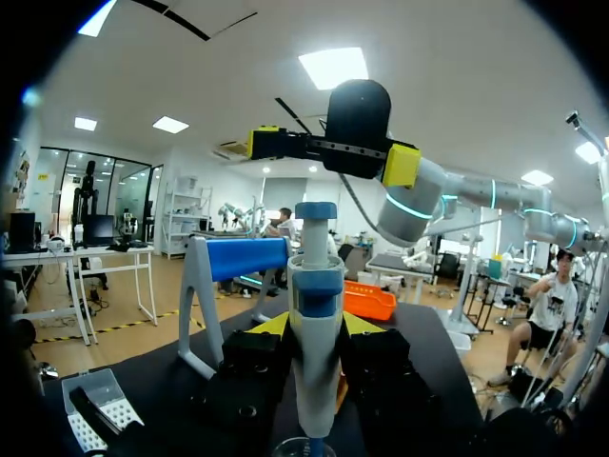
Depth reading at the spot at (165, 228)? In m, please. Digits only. 3.67
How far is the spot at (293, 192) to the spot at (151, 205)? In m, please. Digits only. 4.21
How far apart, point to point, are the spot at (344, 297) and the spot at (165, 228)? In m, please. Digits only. 4.60
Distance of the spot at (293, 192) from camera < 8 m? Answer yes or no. Yes.
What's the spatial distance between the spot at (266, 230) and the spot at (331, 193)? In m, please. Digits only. 2.69
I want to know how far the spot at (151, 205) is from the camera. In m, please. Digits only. 4.18
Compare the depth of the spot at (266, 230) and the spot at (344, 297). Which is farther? spot at (266, 230)
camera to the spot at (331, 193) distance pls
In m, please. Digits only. 5.54
